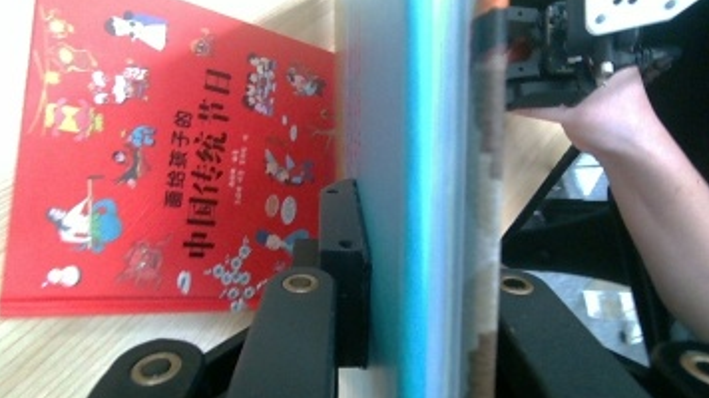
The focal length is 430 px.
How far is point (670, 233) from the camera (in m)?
0.333
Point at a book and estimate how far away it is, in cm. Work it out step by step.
Location: (176, 166)
Edges: (157, 311), (194, 5)
Size in pixels = √((194 - 157)² + (311 - 5)²) = 308 px
True size ≈ 17.6 cm
Distance = focal length × true size / size in pixels = 430 × 17.6 / 308 = 24.6 cm
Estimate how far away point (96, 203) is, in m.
0.224
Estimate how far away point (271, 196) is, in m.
0.275
